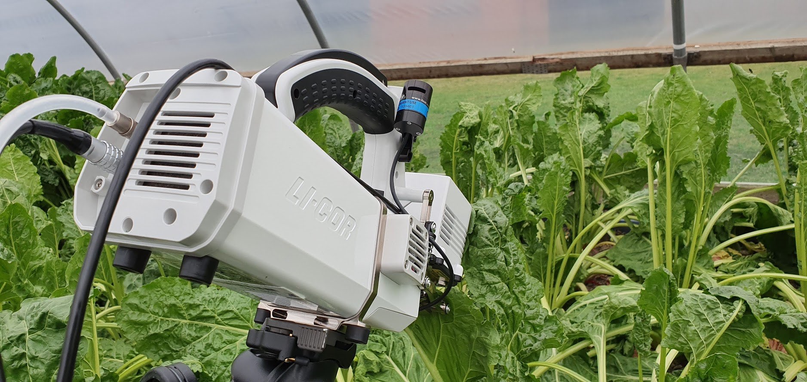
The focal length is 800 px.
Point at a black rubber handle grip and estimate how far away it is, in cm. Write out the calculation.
Position in the image: (334, 90)
Opposite edges: (265, 70), (394, 107)
Size in pixels = sqrt((394 - 265)^2 + (107 - 70)^2) = 134 px
True size ≈ 9.8 cm
Distance from the camera = focal length * true size / size in pixels = 800 * 9.8 / 134 = 58.5 cm
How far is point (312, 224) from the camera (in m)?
0.483
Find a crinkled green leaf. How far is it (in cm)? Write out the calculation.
Position in the image: (551, 202)
Opposite edges: (548, 281), (556, 153)
Size in pixels = sqrt((556 - 548)^2 + (281 - 153)^2) = 128 px
True size ≈ 15.3 cm
Distance from the camera = focal length * true size / size in pixels = 800 * 15.3 / 128 = 95.6 cm
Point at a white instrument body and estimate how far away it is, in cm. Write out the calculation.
Position in the image: (271, 201)
Opposite edges: (100, 133), (458, 272)
Size in pixels = sqrt((458 - 100)^2 + (272 - 133)^2) = 384 px
True size ≈ 22.4 cm
Distance from the camera = focal length * true size / size in pixels = 800 * 22.4 / 384 = 46.7 cm
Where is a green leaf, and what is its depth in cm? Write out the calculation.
Position in the image: (507, 290)
Opposite edges: (478, 201), (529, 371)
Size in pixels = sqrt((529 - 478)^2 + (371 - 201)^2) = 177 px
True size ≈ 16.2 cm
Distance from the camera = focal length * true size / size in pixels = 800 * 16.2 / 177 = 73.2 cm
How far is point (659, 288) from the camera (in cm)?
72.2
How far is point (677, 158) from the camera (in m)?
0.923
